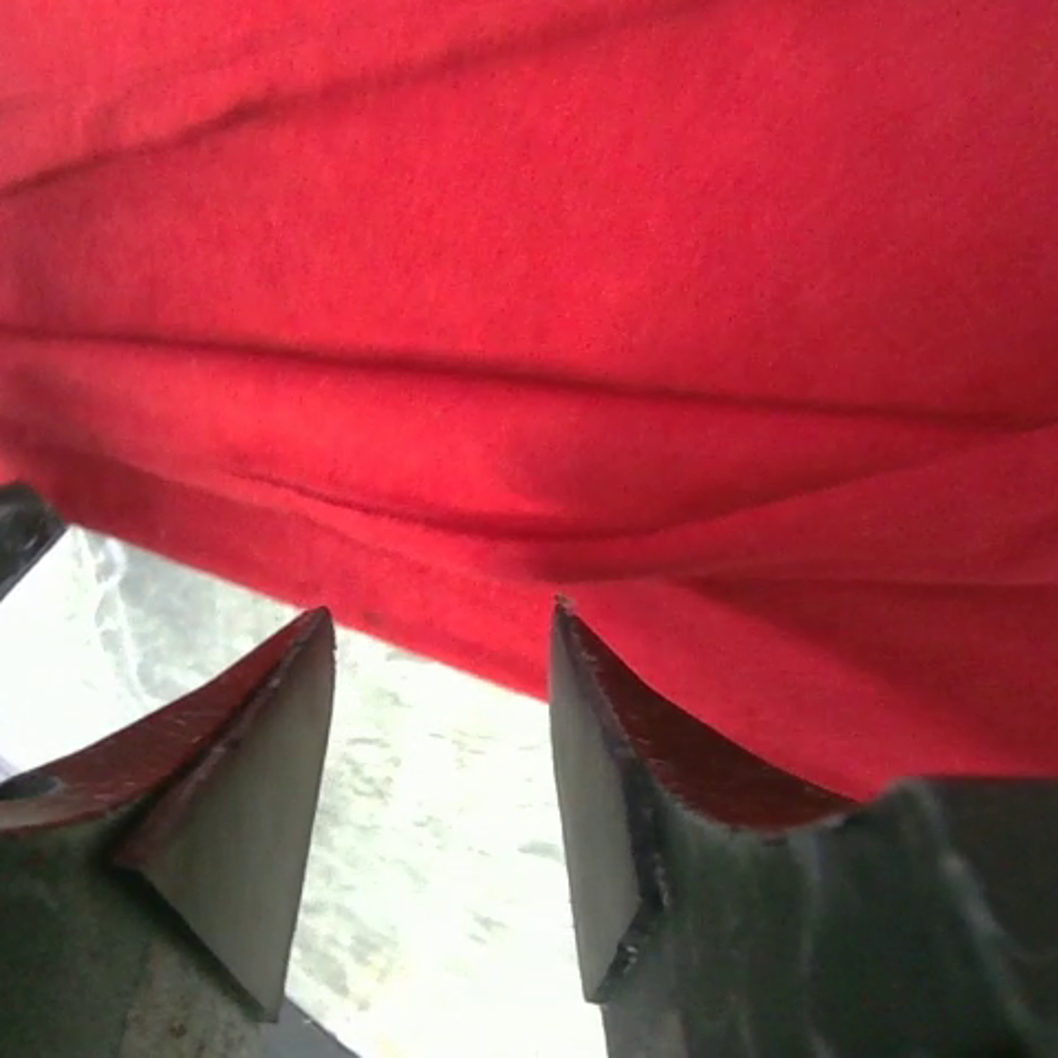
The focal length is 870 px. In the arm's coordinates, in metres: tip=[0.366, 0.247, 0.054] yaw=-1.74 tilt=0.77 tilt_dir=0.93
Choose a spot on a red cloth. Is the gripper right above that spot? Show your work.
Red cloth: pixel (728, 320)
Spot straight below the gripper: (549, 555)
Gap right in the picture ≈ 0.027 m
Gap up in the picture ≈ 0.051 m
Picture right, in the arm's axes = (cos(yaw), sin(yaw)) = (cos(-1.74), sin(-1.74)) = (-0.168, -0.986)
Picture up, in the arm's axes = (-sin(yaw), cos(yaw)) = (0.986, -0.168)
Move = gap right × picture right + gap up × picture up = 0.027 × (-0.168, -0.986) + 0.051 × (0.986, -0.168) = (0.046, -0.035) m
New position = tip + move = (0.366, 0.247) + (0.046, -0.035) = (0.412, 0.212) m
Distance to move = √(0.046² + (-0.035)²) = 0.058 m
Lined up (within 0.02 m)? 0.058 ≥ 0.02, so no
